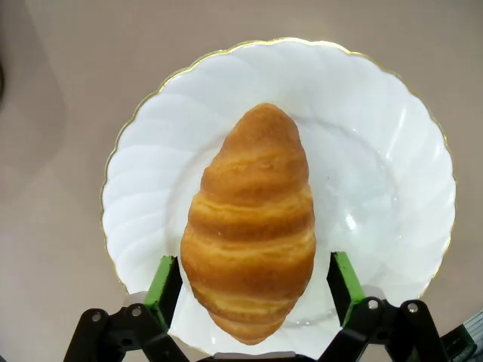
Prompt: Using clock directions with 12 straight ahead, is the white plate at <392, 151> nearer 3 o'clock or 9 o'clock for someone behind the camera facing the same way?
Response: 3 o'clock.

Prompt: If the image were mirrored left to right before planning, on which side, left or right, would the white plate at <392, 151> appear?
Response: Left.

